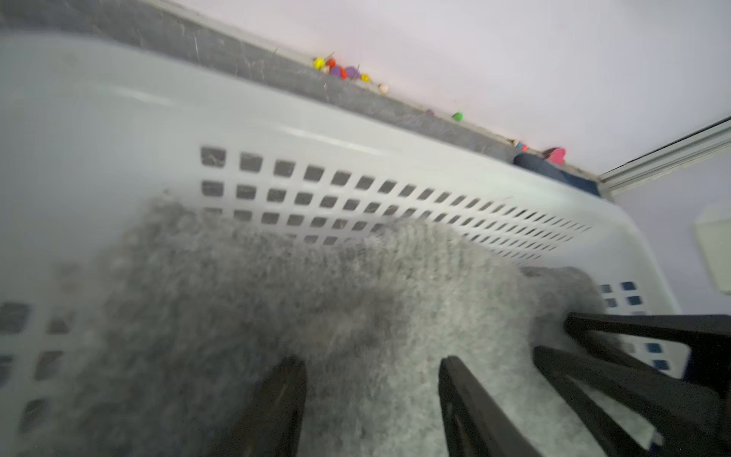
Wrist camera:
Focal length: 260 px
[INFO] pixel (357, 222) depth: 128mm.
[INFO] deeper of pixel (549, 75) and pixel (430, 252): Pixel (549, 75).
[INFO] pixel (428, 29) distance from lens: 253mm.
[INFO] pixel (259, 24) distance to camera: 229mm.
